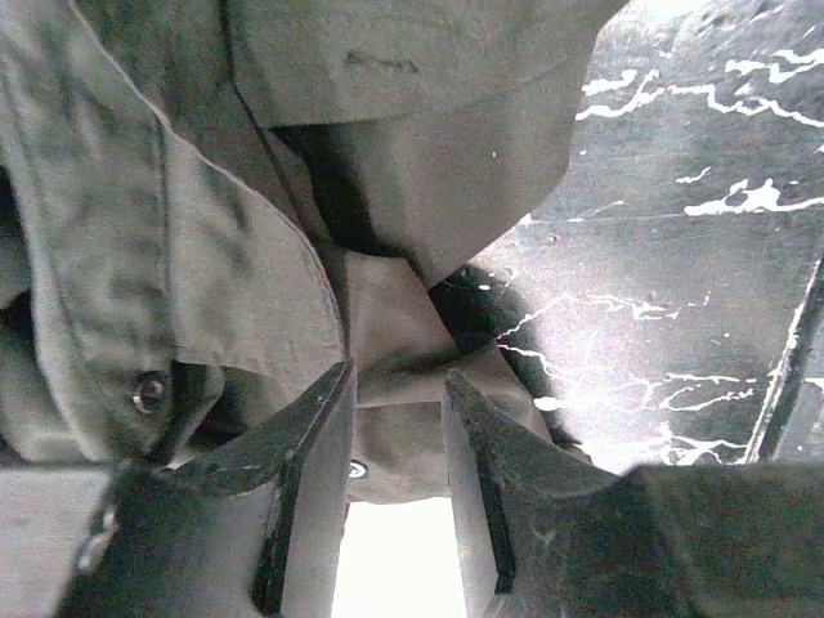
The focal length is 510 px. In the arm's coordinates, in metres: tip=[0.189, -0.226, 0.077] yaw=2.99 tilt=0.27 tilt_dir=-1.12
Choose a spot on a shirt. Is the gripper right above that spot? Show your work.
Shirt: pixel (258, 193)
Spot straight below the gripper: (409, 321)
Gap right in the picture ≈ -0.036 m
Gap up in the picture ≈ 0.053 m
Picture right, in the arm's axes = (cos(yaw), sin(yaw)) = (cos(2.99), sin(2.99)) = (-0.989, 0.151)
Picture up, in the arm's axes = (-sin(yaw), cos(yaw)) = (-0.151, -0.989)
Move = gap right * picture right + gap up * picture up = -0.036 * (-0.989, 0.151) + 0.053 * (-0.151, -0.989) = (0.028, -0.058) m
New position = tip + move = (0.189, -0.226) + (0.028, -0.058) = (0.217, -0.284) m
Distance to move = sqrt(0.028^2 + (-0.058)^2) = 0.064 m
Lined up (within 0.02 m)? 0.064 >= 0.02, so no
